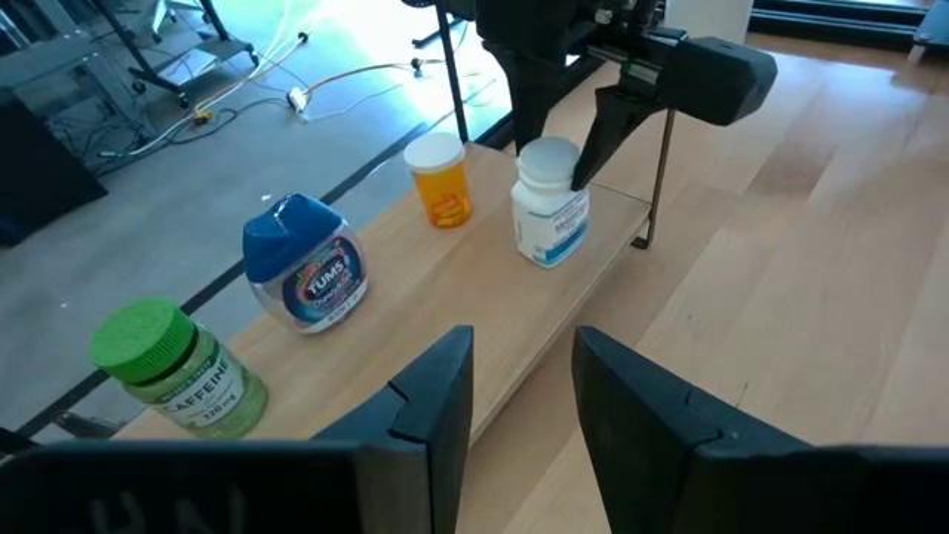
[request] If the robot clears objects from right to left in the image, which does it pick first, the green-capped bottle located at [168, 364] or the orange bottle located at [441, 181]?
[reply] the orange bottle
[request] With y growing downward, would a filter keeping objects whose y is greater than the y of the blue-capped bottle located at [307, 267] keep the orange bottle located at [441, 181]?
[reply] no
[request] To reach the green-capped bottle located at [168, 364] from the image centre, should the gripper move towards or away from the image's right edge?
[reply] away from
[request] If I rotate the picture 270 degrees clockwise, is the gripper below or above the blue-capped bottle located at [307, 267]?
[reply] above
